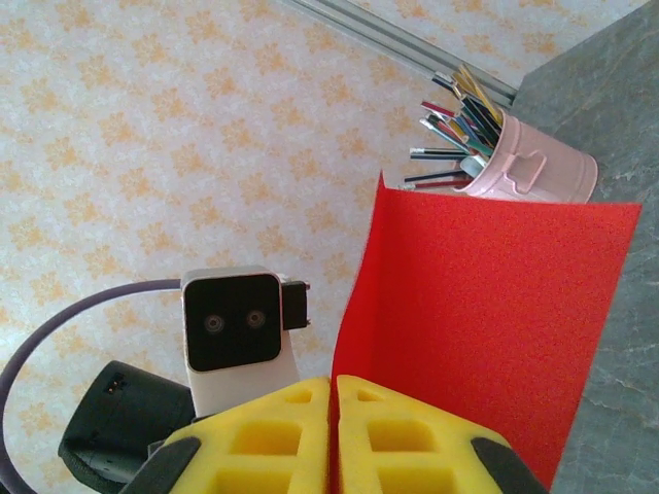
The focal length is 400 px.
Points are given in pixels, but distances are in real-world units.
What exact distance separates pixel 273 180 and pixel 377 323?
1.971 feet

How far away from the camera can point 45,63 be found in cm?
64.3

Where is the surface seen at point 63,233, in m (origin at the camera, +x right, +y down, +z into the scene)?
(-0.441, -0.017, 0.651)

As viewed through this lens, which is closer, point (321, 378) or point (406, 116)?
point (321, 378)

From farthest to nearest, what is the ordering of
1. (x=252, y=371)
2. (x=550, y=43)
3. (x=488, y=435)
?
(x=550, y=43) → (x=252, y=371) → (x=488, y=435)

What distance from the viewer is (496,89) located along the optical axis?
2.315ft

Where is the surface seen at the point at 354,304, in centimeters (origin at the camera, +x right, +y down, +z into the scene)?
(0.5, 1.6, 10.4)

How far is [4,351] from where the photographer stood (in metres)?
0.640

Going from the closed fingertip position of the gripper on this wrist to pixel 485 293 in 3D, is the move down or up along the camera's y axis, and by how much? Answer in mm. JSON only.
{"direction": "up", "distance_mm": 22}

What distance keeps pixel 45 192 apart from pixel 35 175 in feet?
0.105

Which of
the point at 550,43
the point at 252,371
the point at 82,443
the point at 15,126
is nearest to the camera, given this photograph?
the point at 252,371

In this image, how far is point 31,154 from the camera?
0.643 m

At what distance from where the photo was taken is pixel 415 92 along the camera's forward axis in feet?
2.333

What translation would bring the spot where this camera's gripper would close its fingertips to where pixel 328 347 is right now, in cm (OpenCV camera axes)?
(-0.9, 14.6, 61.1)

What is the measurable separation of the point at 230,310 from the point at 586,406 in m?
0.303

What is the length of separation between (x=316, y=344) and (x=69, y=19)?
0.674 m

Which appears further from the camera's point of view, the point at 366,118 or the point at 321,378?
the point at 366,118

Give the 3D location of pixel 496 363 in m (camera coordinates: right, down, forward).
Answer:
(0.044, 0.033, 0.108)

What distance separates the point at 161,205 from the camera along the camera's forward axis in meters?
0.668

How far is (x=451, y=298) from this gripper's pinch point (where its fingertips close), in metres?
0.042

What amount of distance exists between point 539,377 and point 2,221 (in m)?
0.795

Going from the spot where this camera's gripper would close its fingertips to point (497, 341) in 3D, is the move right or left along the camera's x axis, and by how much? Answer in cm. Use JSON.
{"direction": "right", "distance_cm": 4.4}

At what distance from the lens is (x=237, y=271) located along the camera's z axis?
0.591 ft

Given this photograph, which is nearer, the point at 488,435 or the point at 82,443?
the point at 488,435

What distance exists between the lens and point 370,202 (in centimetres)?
70.6

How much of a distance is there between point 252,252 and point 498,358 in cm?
60.6

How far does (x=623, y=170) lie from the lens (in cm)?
37.8
